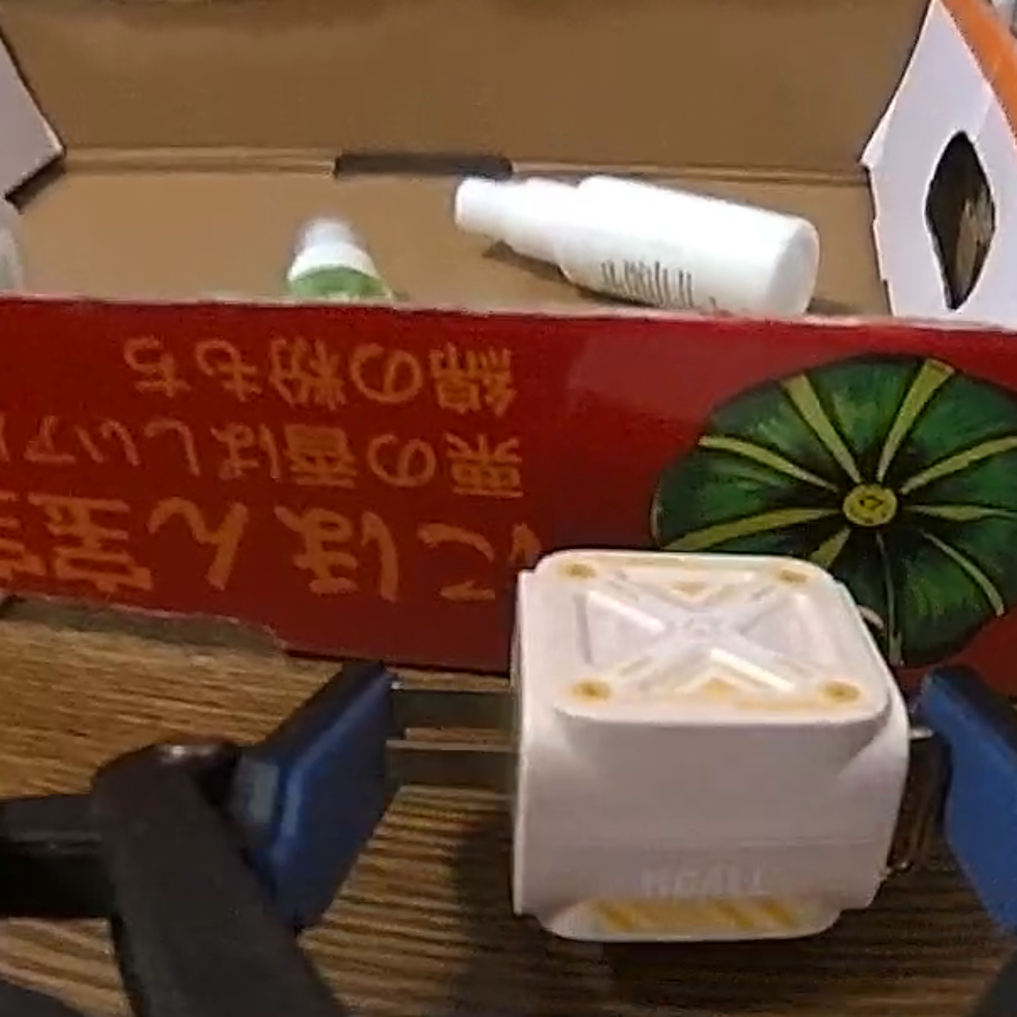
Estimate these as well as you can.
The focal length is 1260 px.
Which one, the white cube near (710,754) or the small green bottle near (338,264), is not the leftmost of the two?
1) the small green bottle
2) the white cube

2

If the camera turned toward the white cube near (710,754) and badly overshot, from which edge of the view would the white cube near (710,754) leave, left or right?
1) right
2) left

2

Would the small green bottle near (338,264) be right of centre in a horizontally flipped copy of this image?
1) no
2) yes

2

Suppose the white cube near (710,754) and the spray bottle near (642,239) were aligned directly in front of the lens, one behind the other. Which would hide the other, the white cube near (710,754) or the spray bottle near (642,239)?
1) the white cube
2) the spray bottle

1

